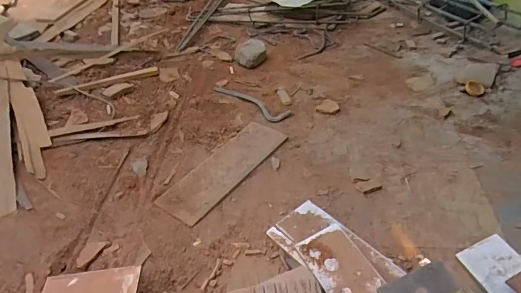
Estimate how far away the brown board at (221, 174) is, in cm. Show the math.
Edges: (171, 215), (270, 127)
Physical size ≈ 26.5 cm
Size in pixels = √((270 - 171)² + (215 - 127)²) = 132 px
Focal length ≈ 400 px
Distance from the camera = focal length · physical size / size in pixels = 400 · 26.5 / 132 = 80.3 cm
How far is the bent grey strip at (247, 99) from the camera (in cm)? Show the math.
Edges: (212, 88), (289, 116)
Physical size ≈ 20.0 cm
Size in pixels = √((289 - 212)² + (116 - 88)²) = 82 px
Distance from the camera = focal length · physical size / size in pixels = 400 · 20.0 / 82 = 97.6 cm
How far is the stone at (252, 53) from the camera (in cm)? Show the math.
Edges: (234, 56), (266, 56)
Physical size ≈ 9.3 cm
Size in pixels = 266 - 234 = 32 px
Distance from the camera = focal length · physical size / size in pixels = 400 · 9.3 / 32 = 116.3 cm
